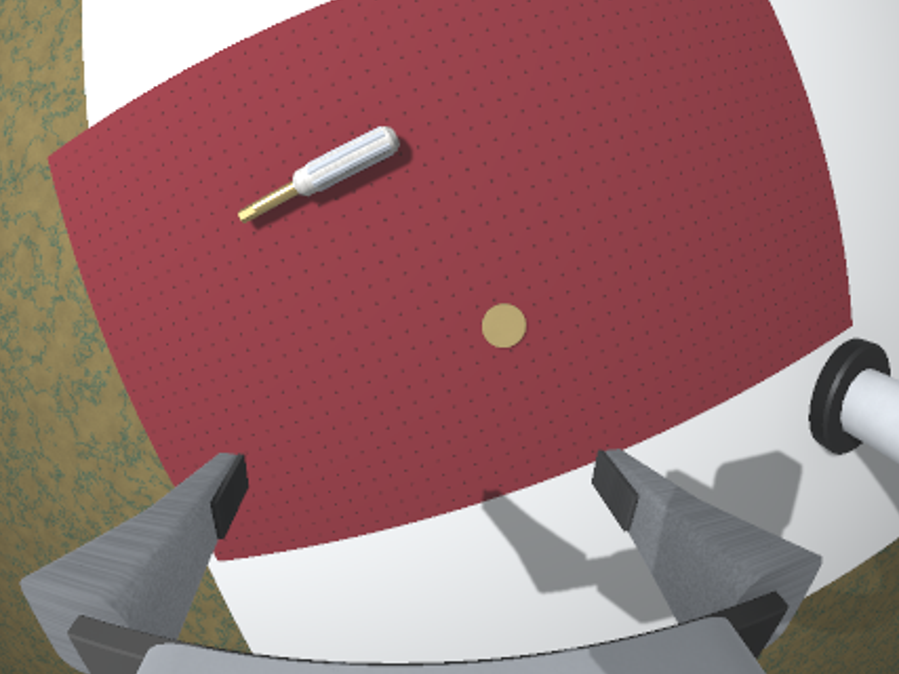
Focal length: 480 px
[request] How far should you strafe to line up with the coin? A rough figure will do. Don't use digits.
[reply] five centimetres to the right
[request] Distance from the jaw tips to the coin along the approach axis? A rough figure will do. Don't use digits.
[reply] thirteen centimetres
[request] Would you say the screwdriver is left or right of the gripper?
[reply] left
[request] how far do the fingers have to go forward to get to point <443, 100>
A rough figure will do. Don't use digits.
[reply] fourteen centimetres
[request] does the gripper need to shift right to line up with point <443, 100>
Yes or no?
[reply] yes
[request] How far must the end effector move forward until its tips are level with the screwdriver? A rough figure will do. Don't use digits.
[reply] thirteen centimetres
